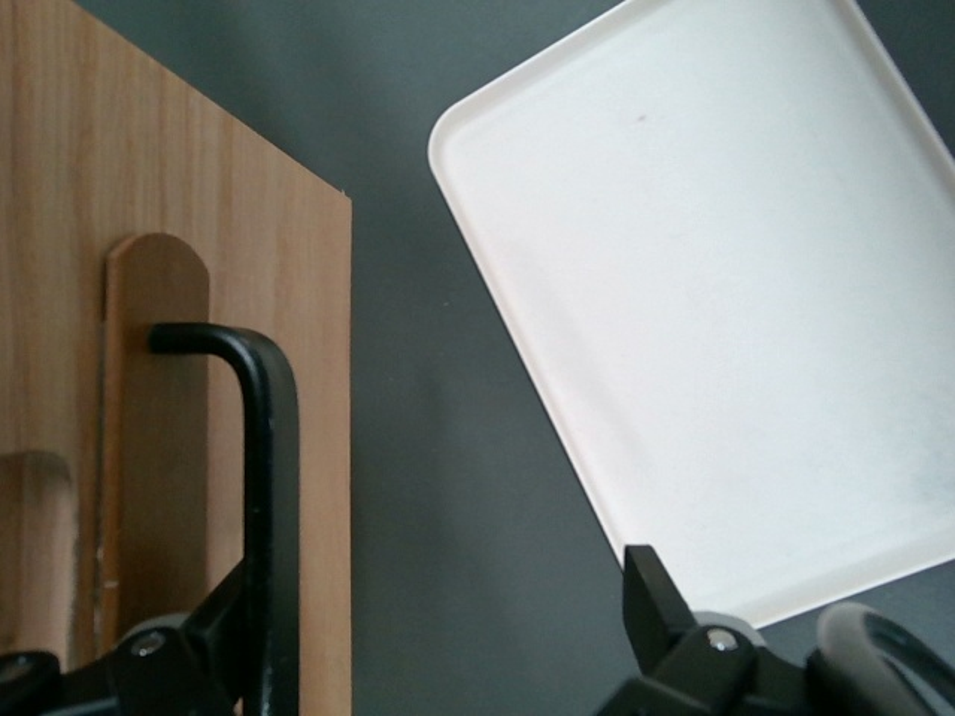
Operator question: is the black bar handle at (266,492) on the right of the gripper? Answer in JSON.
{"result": false}
